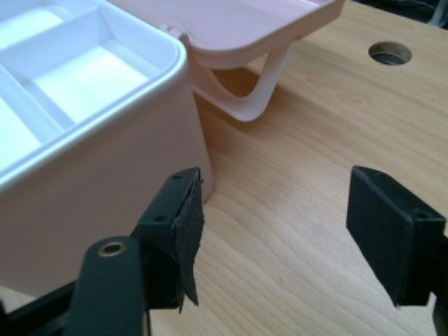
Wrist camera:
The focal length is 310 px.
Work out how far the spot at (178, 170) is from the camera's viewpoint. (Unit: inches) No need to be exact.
8 inches
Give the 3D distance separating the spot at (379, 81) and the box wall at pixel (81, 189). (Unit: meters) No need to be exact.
0.31 meters
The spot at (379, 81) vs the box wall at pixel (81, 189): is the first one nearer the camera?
no
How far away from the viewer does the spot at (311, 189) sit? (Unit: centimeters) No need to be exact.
26 centimeters
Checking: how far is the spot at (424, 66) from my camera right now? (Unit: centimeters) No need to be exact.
33 centimeters
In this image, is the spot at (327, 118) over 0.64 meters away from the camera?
no
